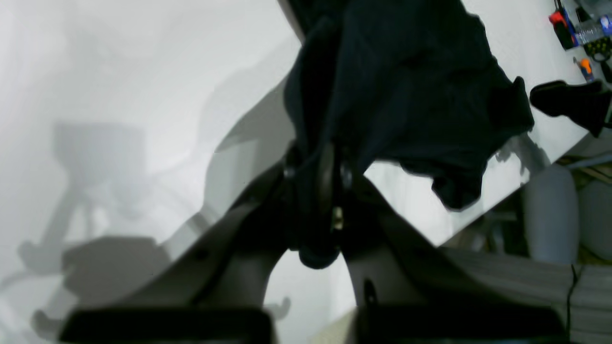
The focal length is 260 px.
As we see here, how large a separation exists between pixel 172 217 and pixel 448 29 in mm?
412

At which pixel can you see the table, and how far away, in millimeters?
[120, 95], 172 millimeters

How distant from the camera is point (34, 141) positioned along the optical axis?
5.93 inches

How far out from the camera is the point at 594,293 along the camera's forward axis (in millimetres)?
225

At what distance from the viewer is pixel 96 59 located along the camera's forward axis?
168 millimetres

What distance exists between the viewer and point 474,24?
1.243 ft

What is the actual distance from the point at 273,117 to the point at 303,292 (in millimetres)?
151

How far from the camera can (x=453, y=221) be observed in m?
0.329

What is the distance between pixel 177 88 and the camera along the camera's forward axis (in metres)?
0.188

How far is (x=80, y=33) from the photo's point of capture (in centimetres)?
16.5

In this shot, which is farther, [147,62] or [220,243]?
[147,62]

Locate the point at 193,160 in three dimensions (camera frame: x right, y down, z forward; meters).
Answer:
(-0.085, -0.010, 0.189)

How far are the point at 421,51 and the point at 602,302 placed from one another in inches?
12.16

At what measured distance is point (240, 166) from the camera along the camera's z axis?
203 millimetres

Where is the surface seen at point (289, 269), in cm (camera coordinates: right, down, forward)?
(-1.9, 8.0, 21.9)

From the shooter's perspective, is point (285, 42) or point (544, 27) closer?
point (285, 42)

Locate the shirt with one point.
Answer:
(406, 85)

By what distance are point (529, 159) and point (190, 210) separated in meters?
0.554

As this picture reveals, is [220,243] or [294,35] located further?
[294,35]
